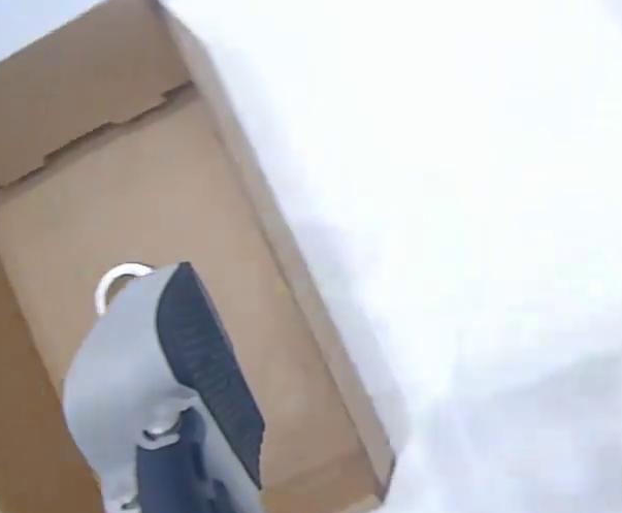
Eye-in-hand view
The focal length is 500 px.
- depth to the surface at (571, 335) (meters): 0.293
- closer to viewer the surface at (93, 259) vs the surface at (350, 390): surface at (350, 390)
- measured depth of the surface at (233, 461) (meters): 0.093
